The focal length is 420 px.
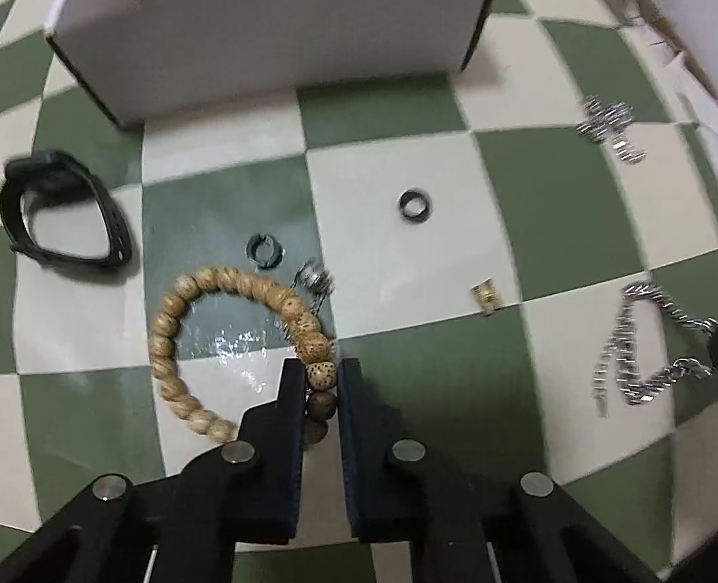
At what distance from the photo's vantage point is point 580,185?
0.17 meters

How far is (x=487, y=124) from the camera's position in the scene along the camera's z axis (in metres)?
0.18

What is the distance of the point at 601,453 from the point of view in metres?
0.15

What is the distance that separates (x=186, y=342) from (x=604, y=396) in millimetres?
177

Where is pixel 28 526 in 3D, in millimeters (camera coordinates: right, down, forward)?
(-152, 118, 128)

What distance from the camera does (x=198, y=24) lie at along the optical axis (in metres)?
0.12

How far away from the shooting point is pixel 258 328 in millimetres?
155

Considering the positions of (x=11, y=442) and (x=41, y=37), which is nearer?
(x=11, y=442)

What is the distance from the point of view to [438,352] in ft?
0.51

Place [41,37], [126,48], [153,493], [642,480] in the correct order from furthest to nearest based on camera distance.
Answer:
[41,37] > [642,480] > [126,48] > [153,493]

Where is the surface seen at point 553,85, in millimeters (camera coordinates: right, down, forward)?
(107, -107, 186)

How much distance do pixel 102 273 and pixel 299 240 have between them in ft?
0.29

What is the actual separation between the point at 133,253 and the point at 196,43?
9.1 centimetres

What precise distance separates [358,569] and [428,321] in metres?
0.10

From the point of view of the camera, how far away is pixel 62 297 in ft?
0.50

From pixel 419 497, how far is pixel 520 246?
125mm

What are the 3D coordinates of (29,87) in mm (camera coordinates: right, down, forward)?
(-201, -123, 174)

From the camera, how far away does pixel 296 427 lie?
89 millimetres

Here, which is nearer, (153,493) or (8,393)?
(153,493)

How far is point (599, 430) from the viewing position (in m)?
0.15

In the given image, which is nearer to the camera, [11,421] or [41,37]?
[11,421]

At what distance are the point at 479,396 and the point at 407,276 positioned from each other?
0.06 meters

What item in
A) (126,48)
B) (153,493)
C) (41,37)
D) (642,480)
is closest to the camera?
(153,493)
